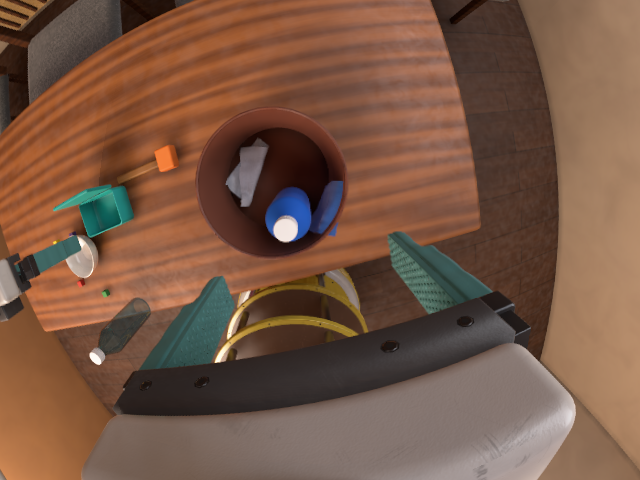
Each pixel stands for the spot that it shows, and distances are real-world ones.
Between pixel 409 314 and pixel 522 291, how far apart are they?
880 millimetres

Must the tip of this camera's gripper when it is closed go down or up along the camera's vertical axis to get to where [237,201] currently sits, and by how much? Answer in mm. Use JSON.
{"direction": "up", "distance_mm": 106}

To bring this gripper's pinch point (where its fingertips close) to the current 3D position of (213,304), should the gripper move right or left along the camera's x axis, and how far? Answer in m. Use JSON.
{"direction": "left", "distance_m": 0.053}

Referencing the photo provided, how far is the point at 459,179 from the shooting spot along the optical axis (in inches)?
24.56

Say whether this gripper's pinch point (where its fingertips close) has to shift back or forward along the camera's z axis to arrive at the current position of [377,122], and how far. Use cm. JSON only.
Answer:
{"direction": "forward", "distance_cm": 39.5}

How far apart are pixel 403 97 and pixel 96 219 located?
82.0 centimetres

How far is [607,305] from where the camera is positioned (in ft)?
3.543

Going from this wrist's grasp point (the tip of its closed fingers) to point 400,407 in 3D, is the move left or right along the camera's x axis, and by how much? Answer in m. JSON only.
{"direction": "right", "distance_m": 0.023}

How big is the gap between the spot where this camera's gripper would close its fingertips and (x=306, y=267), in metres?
0.483

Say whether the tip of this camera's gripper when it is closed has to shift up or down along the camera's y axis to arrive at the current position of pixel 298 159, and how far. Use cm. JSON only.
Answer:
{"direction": "up", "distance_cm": 19.2}

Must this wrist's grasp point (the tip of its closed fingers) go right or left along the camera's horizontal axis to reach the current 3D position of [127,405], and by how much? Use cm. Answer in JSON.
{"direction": "left", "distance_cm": 4.6}

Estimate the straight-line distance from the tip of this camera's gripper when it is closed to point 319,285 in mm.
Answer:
859

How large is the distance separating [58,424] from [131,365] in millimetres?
921

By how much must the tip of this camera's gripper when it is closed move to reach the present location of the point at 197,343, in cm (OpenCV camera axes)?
(-5.1, 2.9, -6.3)

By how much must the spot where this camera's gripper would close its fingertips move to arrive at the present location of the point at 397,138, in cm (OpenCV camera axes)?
(18.0, -24.7, 40.7)

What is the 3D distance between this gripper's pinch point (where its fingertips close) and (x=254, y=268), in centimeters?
49.9

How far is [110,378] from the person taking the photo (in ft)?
5.412

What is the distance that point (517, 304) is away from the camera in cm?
163.3

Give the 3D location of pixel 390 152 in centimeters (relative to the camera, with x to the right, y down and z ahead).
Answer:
(15.7, -19.4, 59.9)

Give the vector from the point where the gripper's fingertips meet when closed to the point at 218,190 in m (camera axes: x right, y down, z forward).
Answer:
(-0.194, -0.119, 0.351)
